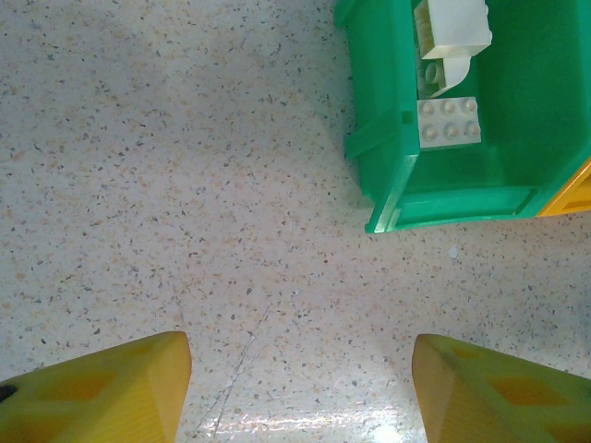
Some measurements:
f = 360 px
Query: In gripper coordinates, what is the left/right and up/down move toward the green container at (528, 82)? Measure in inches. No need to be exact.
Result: Right by 6in, then up by 2in
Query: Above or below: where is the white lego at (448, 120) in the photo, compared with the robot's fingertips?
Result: Above
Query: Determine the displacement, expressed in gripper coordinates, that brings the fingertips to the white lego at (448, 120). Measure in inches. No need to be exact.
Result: Right by 4in, then up by 1in, then forward by 7in
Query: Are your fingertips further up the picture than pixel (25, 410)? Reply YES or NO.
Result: YES
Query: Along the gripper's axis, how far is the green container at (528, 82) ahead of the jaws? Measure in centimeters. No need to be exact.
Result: Approx. 18cm
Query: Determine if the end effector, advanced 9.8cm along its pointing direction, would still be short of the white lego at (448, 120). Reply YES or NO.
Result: YES
